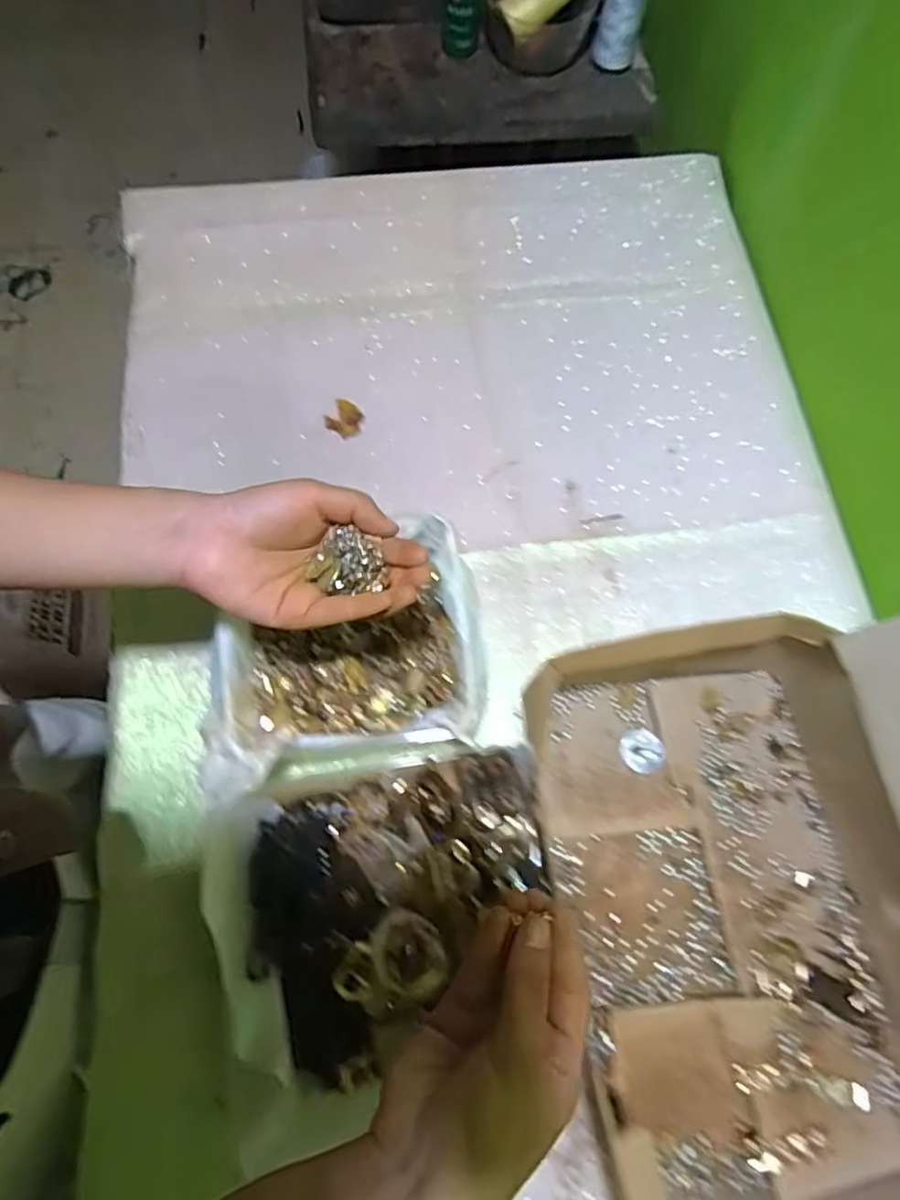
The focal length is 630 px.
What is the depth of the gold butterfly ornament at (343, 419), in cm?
56.2
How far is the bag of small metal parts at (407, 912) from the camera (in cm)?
38.6
